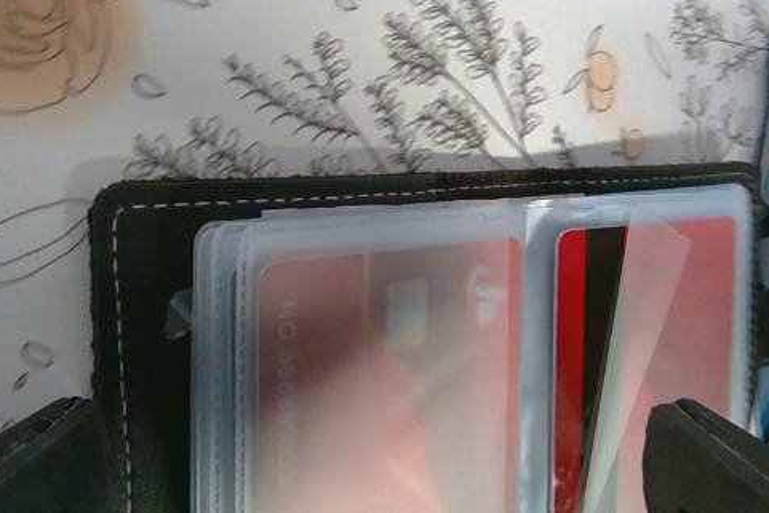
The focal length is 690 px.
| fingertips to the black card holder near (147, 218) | 4.4 cm |
